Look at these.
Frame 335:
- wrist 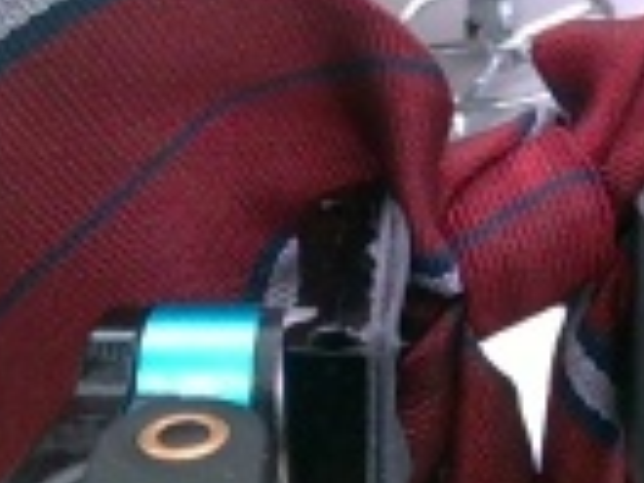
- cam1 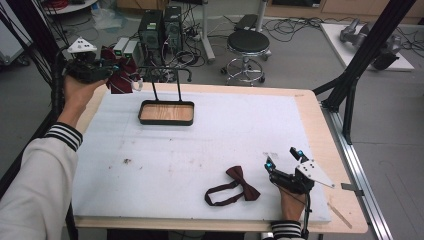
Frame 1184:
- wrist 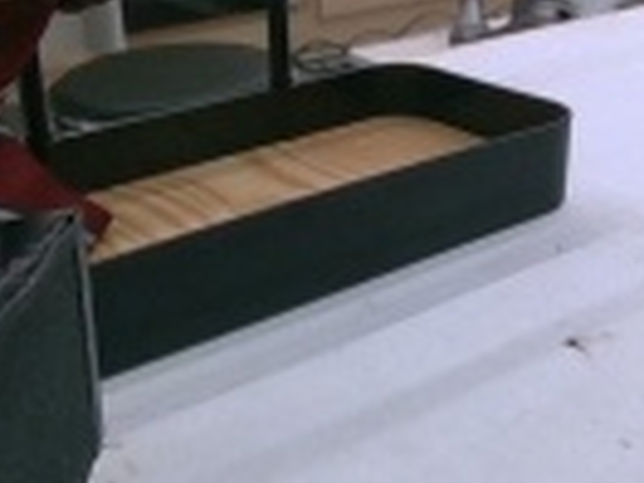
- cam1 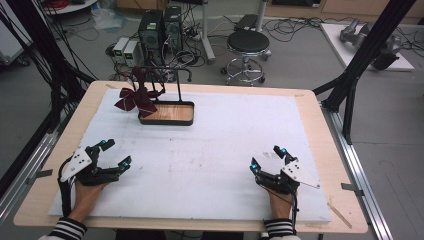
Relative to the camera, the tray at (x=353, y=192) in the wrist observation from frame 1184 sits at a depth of 11 in.
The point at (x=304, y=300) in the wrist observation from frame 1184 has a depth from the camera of 11 in.
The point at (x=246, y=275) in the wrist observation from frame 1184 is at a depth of 11 in.
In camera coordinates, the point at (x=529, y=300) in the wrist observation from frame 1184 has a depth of 11 in.
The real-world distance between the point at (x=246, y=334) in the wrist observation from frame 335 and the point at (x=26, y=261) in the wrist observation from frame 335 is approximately 1 in.
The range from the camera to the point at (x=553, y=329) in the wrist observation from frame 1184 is 10 in.
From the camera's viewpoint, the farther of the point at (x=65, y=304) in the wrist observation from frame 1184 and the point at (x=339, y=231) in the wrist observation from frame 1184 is the point at (x=339, y=231) in the wrist observation from frame 1184.
